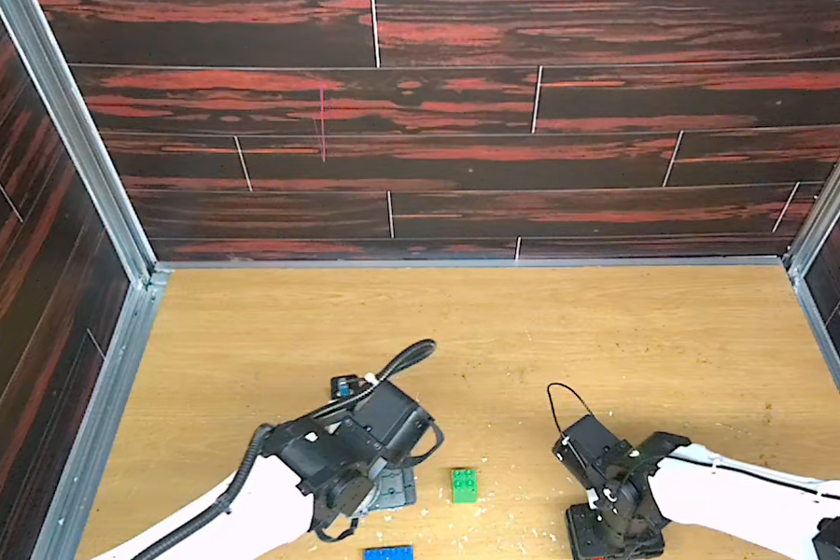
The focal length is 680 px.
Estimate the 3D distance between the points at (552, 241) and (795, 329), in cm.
42.9
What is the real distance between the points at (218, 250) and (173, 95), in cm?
31.4
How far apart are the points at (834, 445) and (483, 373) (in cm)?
52.2
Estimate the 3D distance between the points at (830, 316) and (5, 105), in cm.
129.4
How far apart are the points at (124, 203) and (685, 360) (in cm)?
96.1
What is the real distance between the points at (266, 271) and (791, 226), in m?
0.933
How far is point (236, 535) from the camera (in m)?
0.492
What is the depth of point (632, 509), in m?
0.664
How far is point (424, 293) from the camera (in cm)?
118.0
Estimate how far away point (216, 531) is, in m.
0.488
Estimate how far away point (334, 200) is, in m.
1.130
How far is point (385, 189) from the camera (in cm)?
111.5
